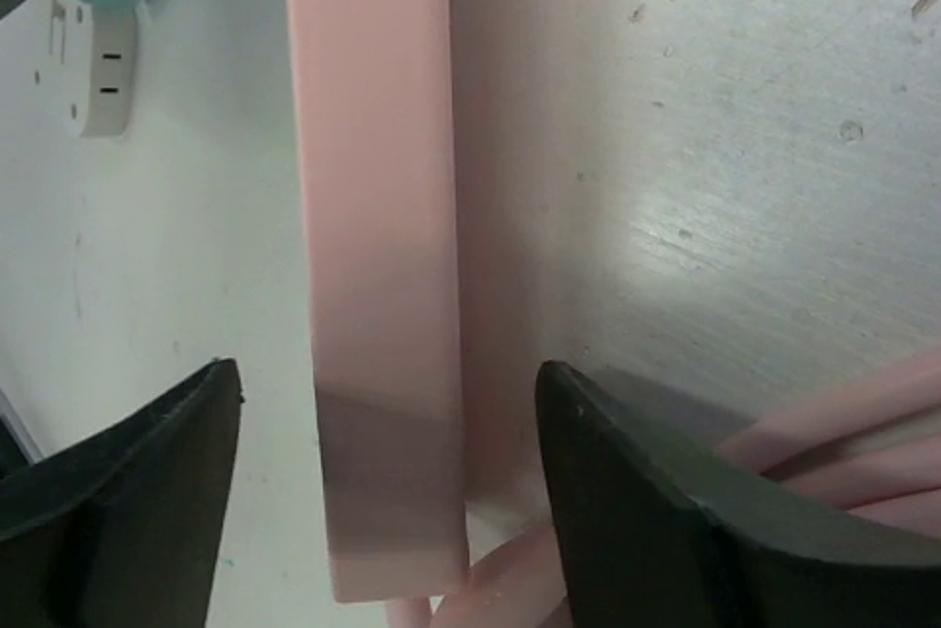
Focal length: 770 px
(1) In an unaltered print of this photo, which half, right or left, should you tell a friend to check for the white plug at 87,71?
Solution: left
(2) I want to add a text label beside the white plug at 87,71 on its side away from the gripper. Should it go to the left or right of the white plug at 87,71?
Solution: left
